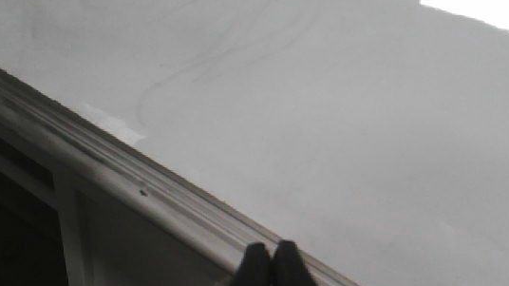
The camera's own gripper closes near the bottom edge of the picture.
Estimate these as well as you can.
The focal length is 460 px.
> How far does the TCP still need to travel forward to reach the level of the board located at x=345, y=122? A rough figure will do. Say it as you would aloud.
sixty-two millimetres
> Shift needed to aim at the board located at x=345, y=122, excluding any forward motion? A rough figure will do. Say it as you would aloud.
right twenty-six millimetres / up twenty-one millimetres
